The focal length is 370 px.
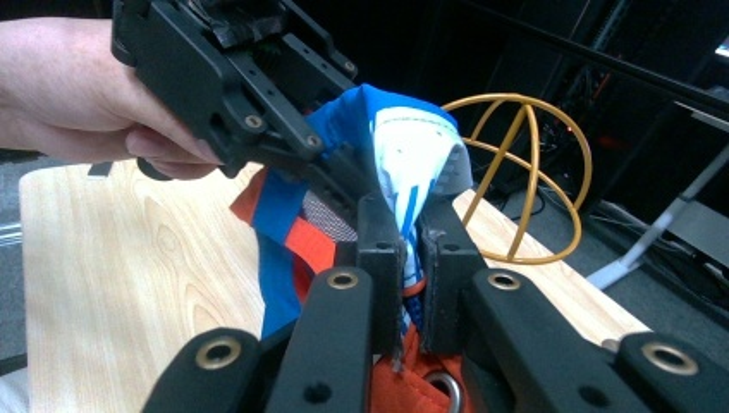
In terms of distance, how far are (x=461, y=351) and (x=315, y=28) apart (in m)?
0.157

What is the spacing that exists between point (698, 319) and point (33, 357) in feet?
6.700

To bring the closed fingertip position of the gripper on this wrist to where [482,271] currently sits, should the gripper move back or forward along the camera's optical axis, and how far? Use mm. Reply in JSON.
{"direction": "back", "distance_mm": 37}

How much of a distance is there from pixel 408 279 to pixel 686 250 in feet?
7.492

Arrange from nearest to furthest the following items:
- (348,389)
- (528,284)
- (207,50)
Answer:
1. (348,389)
2. (528,284)
3. (207,50)

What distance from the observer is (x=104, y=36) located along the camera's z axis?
0.486ft

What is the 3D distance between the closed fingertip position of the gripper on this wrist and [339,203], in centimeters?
3.8

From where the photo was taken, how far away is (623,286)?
5.092ft

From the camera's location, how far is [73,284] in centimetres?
35.3

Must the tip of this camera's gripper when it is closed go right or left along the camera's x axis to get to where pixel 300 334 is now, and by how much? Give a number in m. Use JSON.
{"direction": "left", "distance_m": 0.019}

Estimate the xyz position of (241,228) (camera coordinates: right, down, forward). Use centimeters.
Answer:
(-15.0, 2.5, 46.1)

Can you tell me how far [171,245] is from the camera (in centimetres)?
41.6

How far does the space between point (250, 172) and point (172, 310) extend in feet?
0.827

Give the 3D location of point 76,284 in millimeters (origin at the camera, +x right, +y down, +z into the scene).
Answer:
(-274, 74, 354)

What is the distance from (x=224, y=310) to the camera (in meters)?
0.366

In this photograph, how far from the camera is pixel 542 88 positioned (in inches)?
55.02

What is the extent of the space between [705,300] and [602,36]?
125.4 cm

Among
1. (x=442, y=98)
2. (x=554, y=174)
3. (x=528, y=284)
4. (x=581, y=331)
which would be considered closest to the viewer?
(x=528, y=284)

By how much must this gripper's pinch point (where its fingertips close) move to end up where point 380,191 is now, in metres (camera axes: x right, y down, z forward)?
(-0.003, -0.014, 0.014)

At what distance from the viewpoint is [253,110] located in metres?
0.133

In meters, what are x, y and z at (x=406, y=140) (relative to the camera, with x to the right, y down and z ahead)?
(0.012, -0.018, 0.100)

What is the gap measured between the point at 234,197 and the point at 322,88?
371mm

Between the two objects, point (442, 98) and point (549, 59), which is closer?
point (549, 59)

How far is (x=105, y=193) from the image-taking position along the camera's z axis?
45.7 cm

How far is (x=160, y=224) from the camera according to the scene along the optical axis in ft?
1.435

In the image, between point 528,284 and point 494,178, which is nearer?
point 528,284

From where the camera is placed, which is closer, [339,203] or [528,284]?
[528,284]
